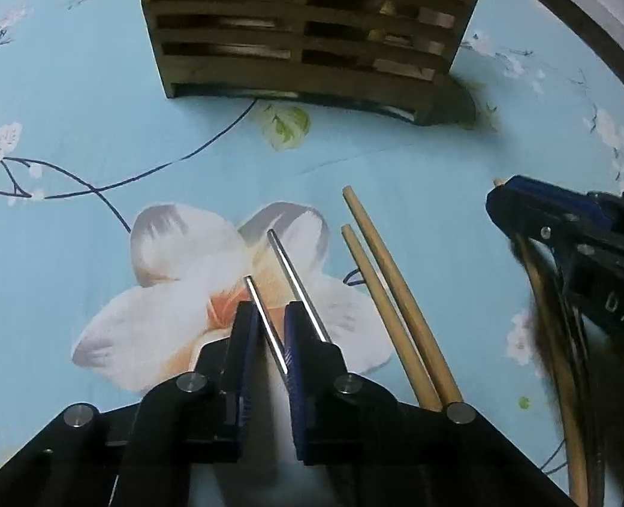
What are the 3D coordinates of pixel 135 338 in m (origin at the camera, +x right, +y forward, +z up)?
(-0.062, 0.118, -0.031)

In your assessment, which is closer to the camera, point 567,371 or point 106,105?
point 567,371

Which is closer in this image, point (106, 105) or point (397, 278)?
point (397, 278)

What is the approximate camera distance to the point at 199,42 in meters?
0.147

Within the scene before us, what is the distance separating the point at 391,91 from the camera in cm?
16.8

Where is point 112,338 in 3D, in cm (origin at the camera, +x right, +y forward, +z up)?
(-7.0, 11.7, -3.2)

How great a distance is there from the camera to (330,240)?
145 mm

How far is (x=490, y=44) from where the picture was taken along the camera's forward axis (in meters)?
0.236

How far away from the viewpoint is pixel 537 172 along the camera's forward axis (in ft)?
0.589

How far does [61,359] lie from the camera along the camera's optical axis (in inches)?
4.31

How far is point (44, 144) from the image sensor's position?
5.82 inches

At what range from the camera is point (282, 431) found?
11.3cm

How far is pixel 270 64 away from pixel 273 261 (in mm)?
93

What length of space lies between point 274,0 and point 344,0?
29 millimetres

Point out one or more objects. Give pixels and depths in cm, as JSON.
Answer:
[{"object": "metal chopsticks", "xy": [294, 276], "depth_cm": 13.7}, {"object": "wooden holder", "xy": [309, 6], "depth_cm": 12.7}]

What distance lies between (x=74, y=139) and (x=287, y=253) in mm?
123

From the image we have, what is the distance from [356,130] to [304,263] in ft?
0.248
